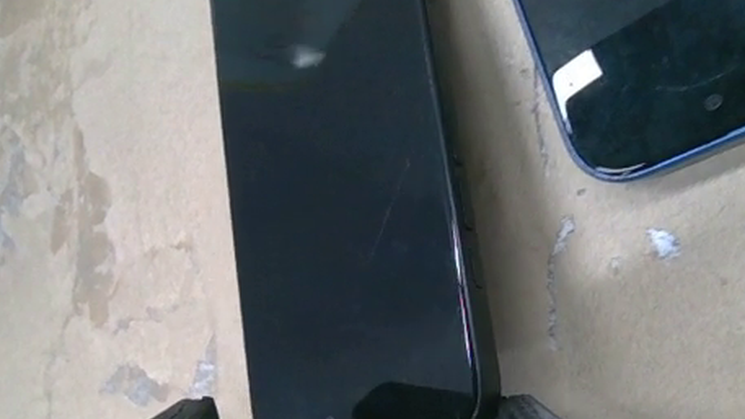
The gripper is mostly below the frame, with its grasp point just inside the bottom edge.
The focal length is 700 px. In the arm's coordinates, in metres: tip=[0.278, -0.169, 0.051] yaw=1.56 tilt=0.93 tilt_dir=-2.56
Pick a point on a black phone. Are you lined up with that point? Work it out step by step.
Black phone: at (718, 7)
Going straight down, the gripper lands at: (395, 397)
Gap right in the image ≈ 0.062 m
Gap up in the image ≈ 0.079 m
Image right, in the arm's axes = (cos(yaw), sin(yaw)) = (cos(1.56), sin(1.56)) = (0.011, 1.000)
Image up, in the arm's axes = (-sin(yaw), cos(yaw)) = (-1.000, 0.011)
Move = gap right · image right + gap up · image up = 0.062 · (0.011, 1.000) + 0.079 · (-1.000, 0.011) = (-0.078, 0.063) m
Target = tip + move = (0.278, -0.169) + (-0.078, 0.063) = (0.200, -0.106) m
Distance to move = √((-0.078)² + 0.063²) = 0.100 m
Lined up (within 0.02 m)? 0.100 ≥ 0.02, so no
